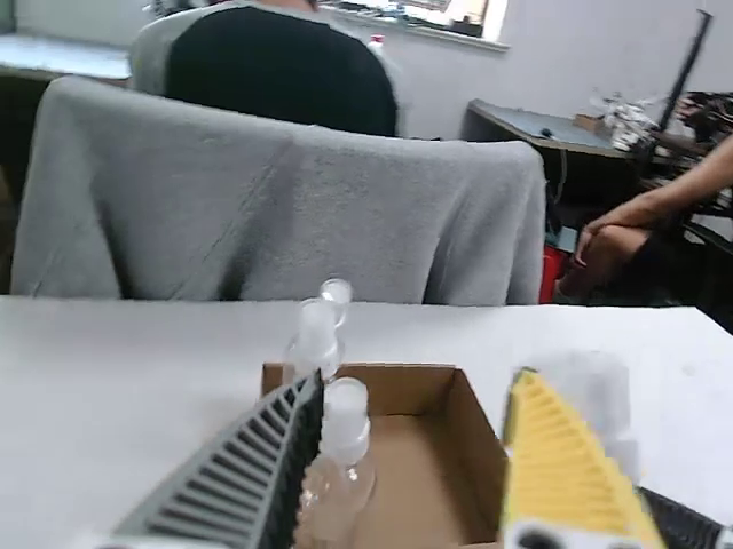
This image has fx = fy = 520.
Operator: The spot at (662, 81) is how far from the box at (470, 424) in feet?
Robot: 9.4 feet
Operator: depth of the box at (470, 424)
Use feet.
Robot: 1.3 feet
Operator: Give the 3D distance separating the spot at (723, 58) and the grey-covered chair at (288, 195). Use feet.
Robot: 9.5 feet
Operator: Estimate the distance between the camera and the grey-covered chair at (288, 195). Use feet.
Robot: 1.7 feet
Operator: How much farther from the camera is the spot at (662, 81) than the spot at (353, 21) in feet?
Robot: 1.4 feet
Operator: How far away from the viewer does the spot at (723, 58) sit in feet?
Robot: 8.3 feet
